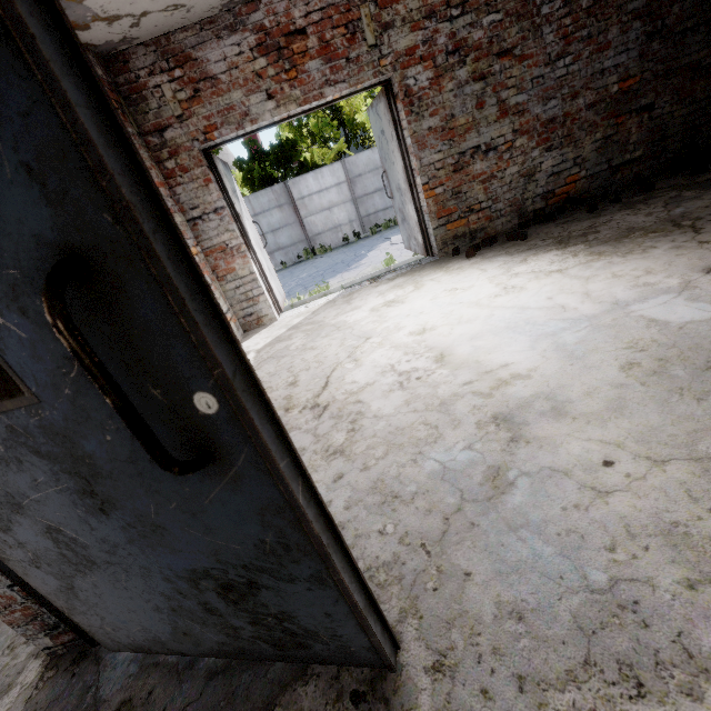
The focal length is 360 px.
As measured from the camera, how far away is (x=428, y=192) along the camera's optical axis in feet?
15.1

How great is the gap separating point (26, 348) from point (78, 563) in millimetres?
785

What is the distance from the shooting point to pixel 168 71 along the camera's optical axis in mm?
3748

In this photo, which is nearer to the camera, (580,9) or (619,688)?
(619,688)

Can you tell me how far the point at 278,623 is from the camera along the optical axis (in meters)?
1.03

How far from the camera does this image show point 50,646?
143 cm

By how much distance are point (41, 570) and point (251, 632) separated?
71 cm

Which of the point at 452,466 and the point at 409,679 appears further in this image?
the point at 452,466

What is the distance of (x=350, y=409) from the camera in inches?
91.8

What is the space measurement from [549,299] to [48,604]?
3.29 m

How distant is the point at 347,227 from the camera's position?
1852 cm

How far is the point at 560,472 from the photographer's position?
141cm

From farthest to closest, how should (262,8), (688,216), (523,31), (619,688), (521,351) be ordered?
1. (523,31)
2. (262,8)
3. (688,216)
4. (521,351)
5. (619,688)

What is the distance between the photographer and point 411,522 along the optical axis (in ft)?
4.73

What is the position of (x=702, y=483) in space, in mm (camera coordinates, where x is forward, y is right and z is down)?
(1199, 1171, 433)

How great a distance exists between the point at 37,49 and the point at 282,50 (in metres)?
4.51

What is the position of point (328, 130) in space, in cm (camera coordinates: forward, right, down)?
(2214, -170, -1401)

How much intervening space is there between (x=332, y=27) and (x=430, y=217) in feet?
7.48

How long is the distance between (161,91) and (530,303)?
4330mm

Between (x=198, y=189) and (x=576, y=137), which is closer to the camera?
(x=198, y=189)

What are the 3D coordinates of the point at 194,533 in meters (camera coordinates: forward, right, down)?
(0.88, -0.40, 0.44)

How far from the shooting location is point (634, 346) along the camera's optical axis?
1.93 metres

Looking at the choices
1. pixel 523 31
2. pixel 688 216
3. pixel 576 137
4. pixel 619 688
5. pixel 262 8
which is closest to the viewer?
pixel 619 688
